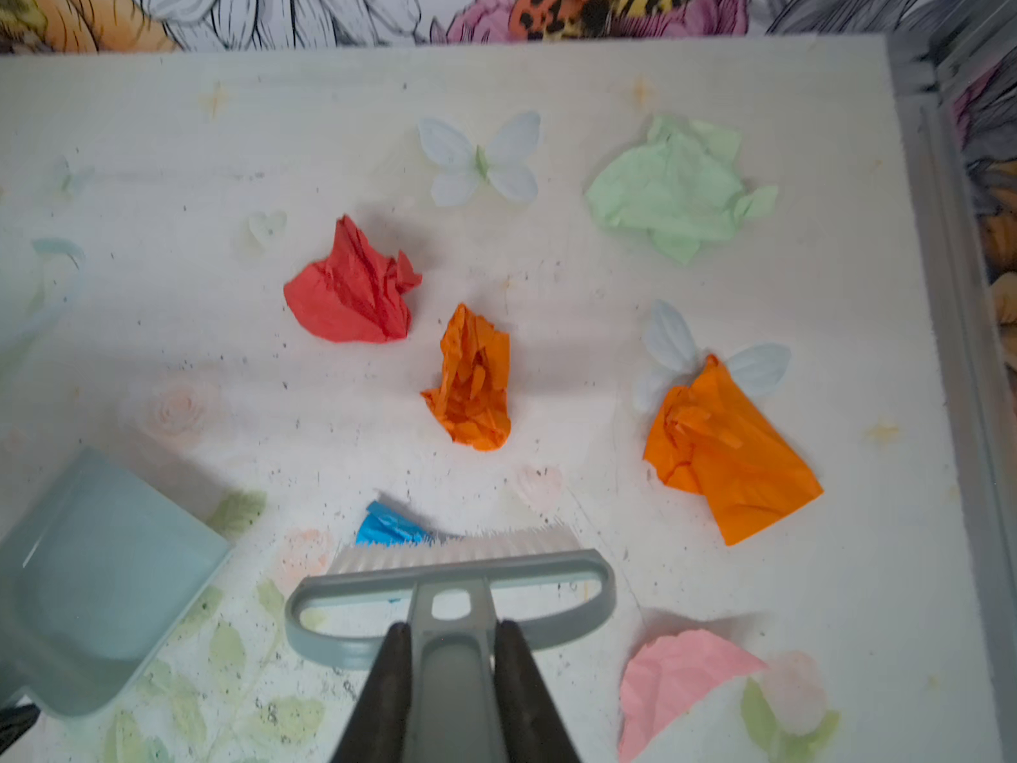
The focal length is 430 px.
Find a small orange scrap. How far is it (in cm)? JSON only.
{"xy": [717, 452], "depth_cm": 28.8}
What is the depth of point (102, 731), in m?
0.299
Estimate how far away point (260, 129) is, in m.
0.384
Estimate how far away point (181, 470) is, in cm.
32.9
